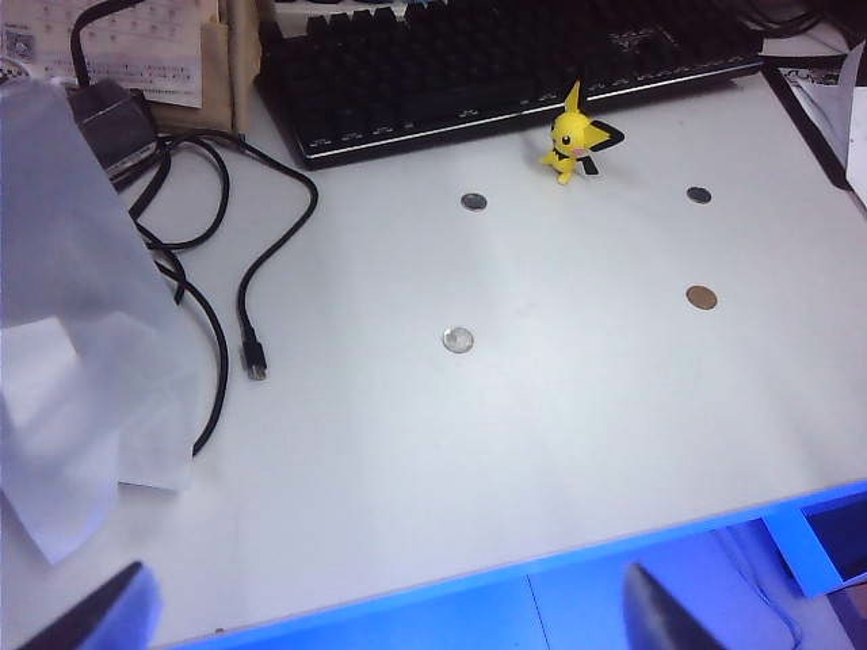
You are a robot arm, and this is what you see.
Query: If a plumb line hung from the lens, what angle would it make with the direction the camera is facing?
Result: Approximately 37 degrees.
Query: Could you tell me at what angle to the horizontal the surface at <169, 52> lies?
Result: Approximately 63 degrees.
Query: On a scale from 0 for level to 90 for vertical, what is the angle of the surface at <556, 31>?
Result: Approximately 6 degrees.
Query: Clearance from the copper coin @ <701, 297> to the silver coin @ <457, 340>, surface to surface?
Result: Approximately 154 millimeters.
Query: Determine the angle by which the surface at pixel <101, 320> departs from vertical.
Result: Approximately 88 degrees.
